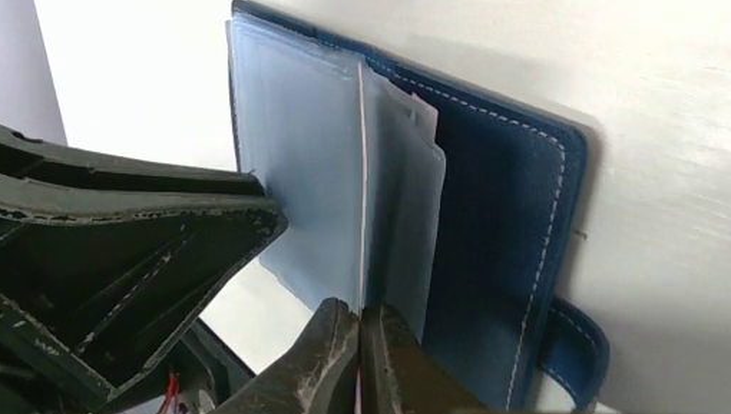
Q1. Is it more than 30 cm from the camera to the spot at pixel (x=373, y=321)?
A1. no

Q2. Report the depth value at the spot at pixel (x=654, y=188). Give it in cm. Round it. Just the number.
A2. 12

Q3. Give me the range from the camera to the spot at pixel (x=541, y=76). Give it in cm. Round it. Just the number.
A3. 13

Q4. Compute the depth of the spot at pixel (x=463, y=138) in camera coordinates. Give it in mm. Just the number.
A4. 151

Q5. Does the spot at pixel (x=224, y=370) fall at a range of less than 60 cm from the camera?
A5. yes

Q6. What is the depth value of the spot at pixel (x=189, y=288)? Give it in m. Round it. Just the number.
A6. 0.20

